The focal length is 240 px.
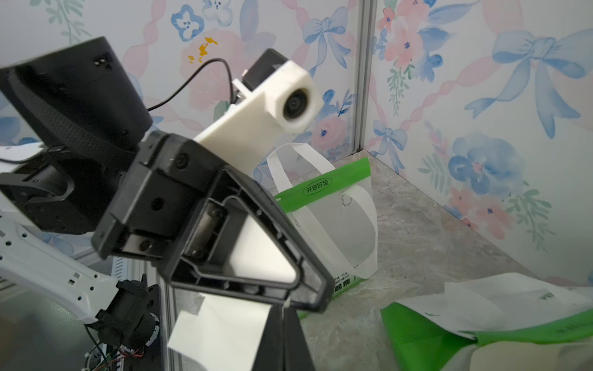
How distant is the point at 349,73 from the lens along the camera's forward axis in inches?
29.40

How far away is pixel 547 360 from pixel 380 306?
271 mm

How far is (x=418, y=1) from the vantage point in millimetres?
545

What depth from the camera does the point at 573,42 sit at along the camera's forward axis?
0.37m

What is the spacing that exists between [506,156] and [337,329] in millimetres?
472

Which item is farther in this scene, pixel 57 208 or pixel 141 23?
pixel 141 23

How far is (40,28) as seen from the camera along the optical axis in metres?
0.40

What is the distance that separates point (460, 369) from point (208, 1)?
0.68m

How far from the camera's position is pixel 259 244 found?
0.12 m

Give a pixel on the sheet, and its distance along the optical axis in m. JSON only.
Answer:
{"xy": [222, 339], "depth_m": 0.115}

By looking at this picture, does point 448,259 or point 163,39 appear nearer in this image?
point 163,39

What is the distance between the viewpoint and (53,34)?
1.353 ft

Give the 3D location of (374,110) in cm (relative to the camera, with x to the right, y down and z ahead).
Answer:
(25.4, -23.1, 79.6)

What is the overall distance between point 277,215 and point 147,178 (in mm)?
64

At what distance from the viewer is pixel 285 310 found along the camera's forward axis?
0.09 m

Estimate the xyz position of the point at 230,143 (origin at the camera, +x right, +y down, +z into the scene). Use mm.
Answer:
(-42, -25, 151)

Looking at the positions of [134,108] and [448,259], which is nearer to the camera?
[134,108]

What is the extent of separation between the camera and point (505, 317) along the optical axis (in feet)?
0.81
